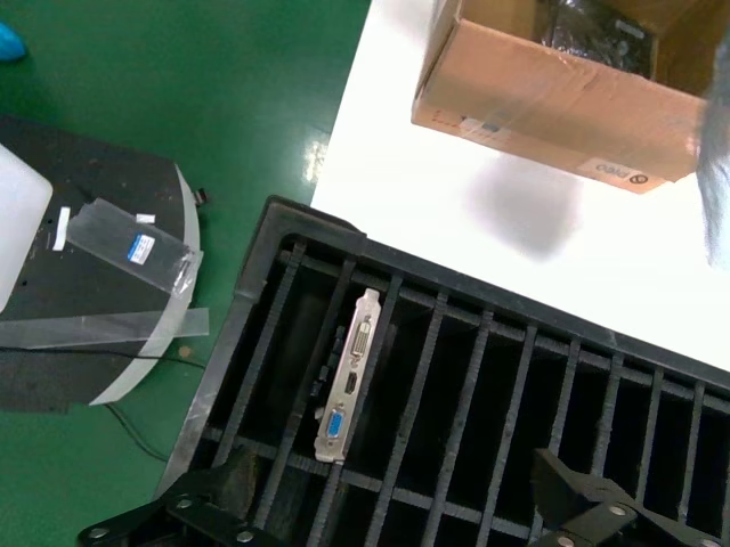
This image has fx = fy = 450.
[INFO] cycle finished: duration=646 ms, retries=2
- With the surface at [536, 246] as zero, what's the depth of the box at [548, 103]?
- My estimate is -8.6cm.
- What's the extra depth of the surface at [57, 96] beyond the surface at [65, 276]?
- The surface at [57, 96] sits 27.8cm further back.
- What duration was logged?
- The logged duration was 646 ms.
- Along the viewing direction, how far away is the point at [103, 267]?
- Depth: 83.6cm.
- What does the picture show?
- A black slotted tray holds a card with a metal bracket, beside an open cardboard box on a white surface, with a green floor and a dark surface to the left.
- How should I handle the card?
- Hold it by its edges or metal bracket and avoid touching the circuitry.
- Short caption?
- Graphics card in a slotted black tray
